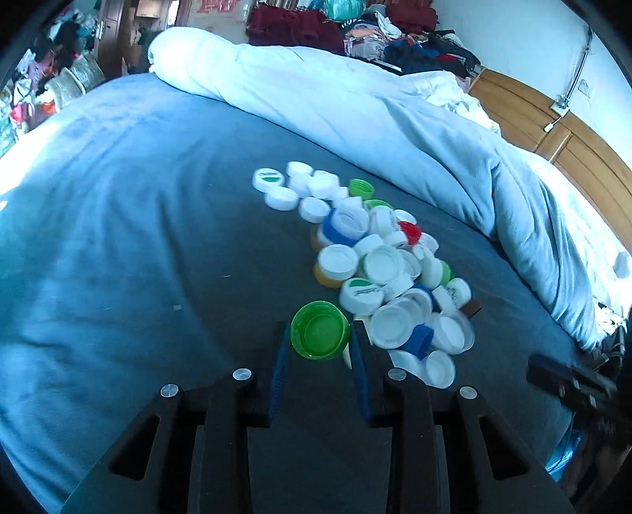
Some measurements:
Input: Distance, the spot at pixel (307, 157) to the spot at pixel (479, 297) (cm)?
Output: It's about 27.4 cm.
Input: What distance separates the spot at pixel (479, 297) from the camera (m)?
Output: Close to 0.222 m.
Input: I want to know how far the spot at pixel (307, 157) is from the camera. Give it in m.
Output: I'd estimate 0.302 m.
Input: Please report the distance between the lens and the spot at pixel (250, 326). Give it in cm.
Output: Its depth is about 14.3 cm.
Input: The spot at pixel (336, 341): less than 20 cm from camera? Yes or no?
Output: Yes
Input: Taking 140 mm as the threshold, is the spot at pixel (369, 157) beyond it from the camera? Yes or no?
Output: Yes
